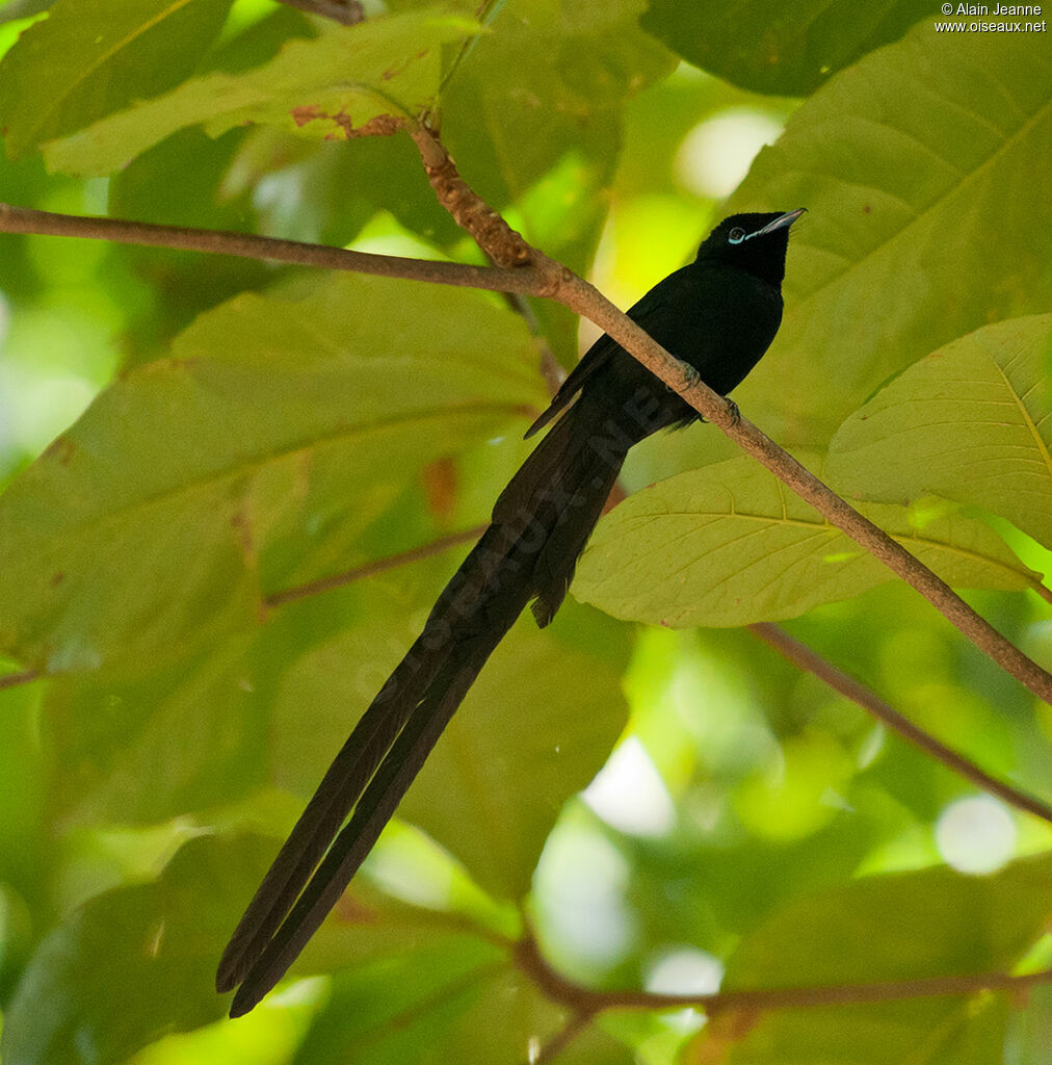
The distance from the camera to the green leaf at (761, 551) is 55.9 centimetres.
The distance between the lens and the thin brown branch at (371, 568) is 72.0 centimetres.
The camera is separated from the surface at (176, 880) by 71.5 centimetres.
